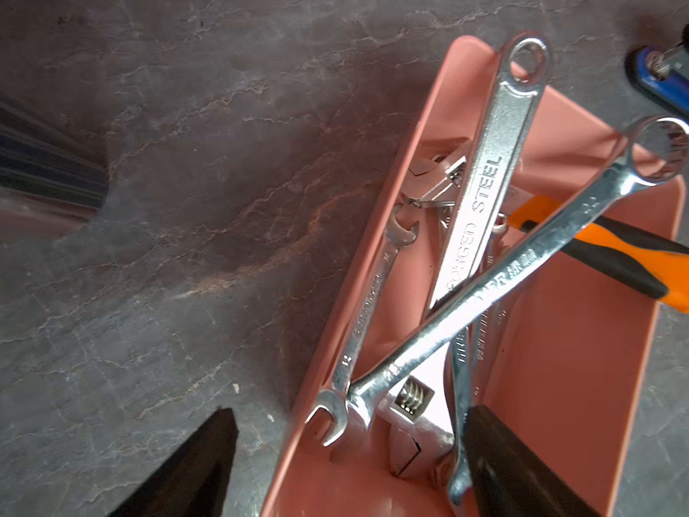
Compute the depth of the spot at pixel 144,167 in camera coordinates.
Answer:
19.2 centimeters
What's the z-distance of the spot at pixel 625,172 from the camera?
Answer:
14.7 centimeters
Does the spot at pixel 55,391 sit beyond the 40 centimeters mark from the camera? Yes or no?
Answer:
No
